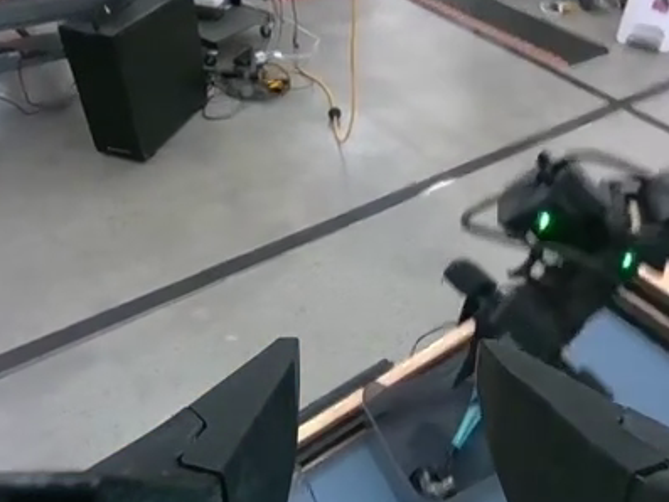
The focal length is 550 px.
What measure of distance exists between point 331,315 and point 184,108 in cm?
141.0

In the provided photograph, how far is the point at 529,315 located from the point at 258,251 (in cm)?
164.2

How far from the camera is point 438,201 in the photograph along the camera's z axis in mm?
2309

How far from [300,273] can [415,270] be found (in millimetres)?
416

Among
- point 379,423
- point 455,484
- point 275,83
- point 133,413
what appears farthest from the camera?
point 275,83

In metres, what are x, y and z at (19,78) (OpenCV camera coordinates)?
(-1.651, -0.904, 2.880)

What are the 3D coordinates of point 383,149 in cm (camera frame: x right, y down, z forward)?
(23.1, -47.9, 259.1)

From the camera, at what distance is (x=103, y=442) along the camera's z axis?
1.466 meters

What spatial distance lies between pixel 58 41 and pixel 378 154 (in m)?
1.647

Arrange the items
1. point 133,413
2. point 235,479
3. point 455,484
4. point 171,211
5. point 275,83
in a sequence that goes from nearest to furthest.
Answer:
point 235,479 < point 455,484 < point 133,413 < point 171,211 < point 275,83

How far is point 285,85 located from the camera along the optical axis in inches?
116.45

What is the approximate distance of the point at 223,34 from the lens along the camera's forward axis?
312.8 cm

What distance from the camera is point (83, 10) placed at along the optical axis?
2227 millimetres

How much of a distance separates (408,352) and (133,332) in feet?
2.881

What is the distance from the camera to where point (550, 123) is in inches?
110.60

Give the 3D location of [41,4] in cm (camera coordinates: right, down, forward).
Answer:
(-120.6, -101.5, 226.7)

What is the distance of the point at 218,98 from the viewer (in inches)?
113.37

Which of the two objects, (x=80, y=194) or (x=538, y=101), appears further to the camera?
(x=538, y=101)

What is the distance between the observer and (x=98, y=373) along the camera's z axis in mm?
1634

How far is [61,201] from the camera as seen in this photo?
7.311ft

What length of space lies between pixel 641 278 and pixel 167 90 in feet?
7.176

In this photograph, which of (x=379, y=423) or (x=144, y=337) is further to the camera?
(x=144, y=337)
